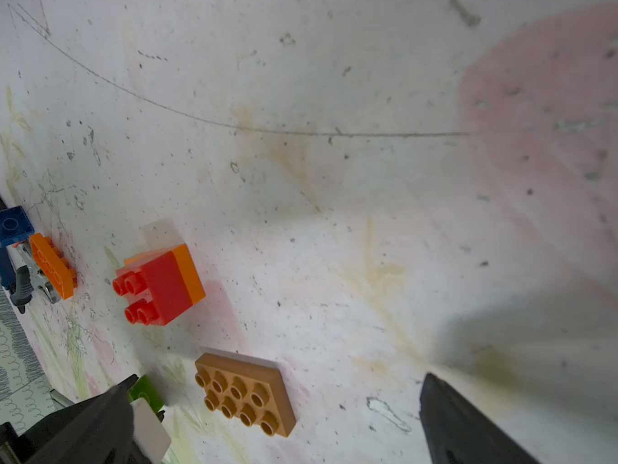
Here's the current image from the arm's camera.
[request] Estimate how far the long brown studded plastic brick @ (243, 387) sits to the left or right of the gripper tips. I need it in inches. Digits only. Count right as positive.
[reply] -0.7
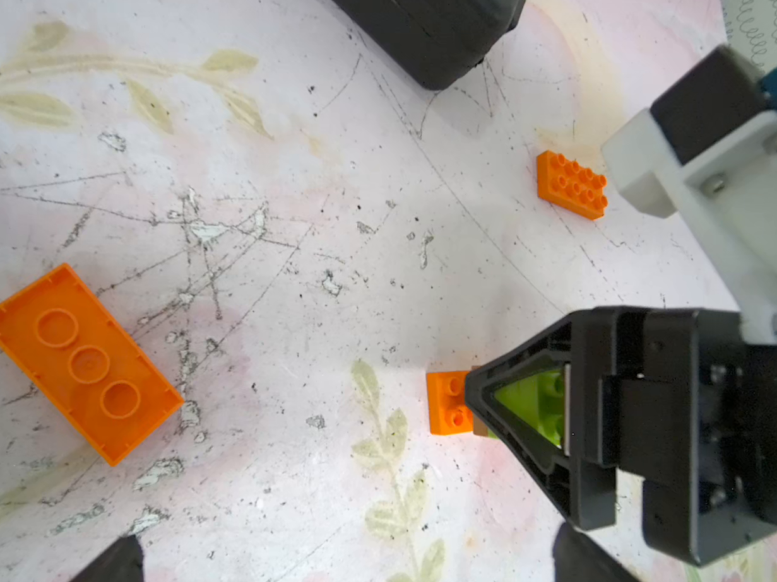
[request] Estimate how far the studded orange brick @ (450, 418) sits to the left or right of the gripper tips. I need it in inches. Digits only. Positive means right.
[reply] +2.1
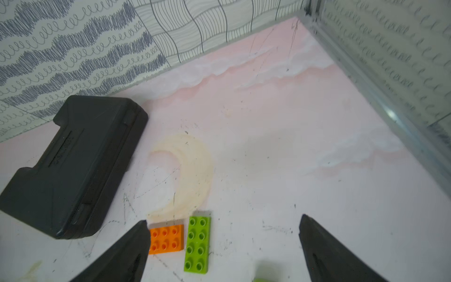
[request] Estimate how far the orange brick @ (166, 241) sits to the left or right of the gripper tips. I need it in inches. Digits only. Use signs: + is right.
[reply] -3.3
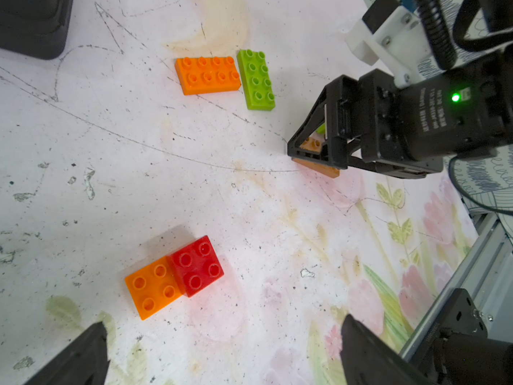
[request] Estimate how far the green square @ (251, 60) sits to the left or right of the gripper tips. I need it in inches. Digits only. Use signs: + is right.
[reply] +1.1
